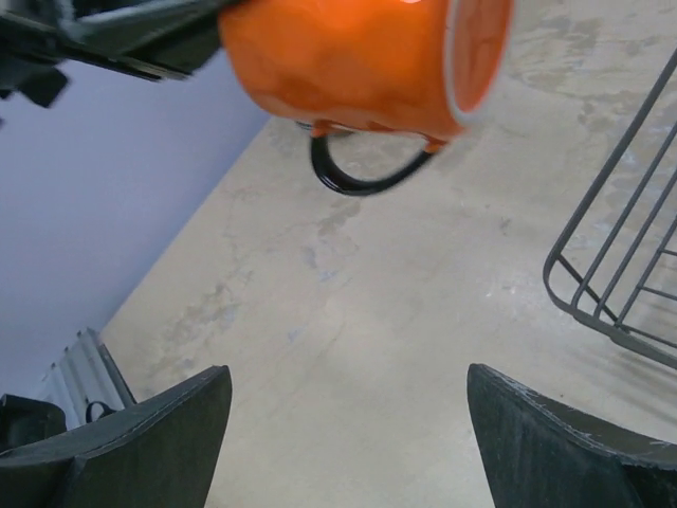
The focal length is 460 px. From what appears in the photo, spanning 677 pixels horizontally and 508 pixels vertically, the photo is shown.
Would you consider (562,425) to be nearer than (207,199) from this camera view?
Yes

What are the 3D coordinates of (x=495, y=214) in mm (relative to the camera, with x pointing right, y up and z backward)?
(142, 36, -411)

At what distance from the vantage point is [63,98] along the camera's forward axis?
23.43 inches

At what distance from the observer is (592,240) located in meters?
0.348

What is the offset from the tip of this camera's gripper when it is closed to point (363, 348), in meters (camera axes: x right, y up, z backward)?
(0.020, -0.048, -0.269)

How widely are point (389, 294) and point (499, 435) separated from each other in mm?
319

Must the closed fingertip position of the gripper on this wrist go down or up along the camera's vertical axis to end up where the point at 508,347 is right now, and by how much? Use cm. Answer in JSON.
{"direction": "down", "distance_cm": 3.3}

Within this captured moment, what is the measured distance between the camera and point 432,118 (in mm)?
156

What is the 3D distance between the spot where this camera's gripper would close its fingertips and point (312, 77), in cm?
10.2

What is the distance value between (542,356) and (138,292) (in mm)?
583

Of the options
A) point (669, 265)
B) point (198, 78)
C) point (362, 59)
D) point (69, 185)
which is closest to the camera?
point (362, 59)

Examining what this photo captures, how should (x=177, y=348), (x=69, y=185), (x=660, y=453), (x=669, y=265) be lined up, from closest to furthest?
(x=660, y=453) → (x=669, y=265) → (x=177, y=348) → (x=69, y=185)

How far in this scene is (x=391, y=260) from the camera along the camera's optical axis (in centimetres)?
45.1

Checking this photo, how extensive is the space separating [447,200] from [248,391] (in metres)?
0.277

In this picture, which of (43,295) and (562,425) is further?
(43,295)

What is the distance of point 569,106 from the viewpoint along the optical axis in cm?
42.8

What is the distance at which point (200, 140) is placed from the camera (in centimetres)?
71.6

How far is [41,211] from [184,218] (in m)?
0.194

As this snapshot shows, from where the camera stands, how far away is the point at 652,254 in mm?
319

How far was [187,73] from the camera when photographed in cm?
21.9

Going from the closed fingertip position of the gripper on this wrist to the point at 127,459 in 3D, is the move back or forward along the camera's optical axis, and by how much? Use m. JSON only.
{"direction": "back", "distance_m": 0.068}

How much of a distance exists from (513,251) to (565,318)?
0.074 meters

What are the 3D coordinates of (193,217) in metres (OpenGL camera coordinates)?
(-0.225, 0.056, -0.720)

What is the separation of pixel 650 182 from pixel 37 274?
28.69 inches

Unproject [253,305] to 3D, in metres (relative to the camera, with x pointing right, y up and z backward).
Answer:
(-0.098, -0.059, -0.531)

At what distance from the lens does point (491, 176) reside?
0.436 m

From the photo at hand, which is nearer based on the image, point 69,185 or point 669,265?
point 669,265
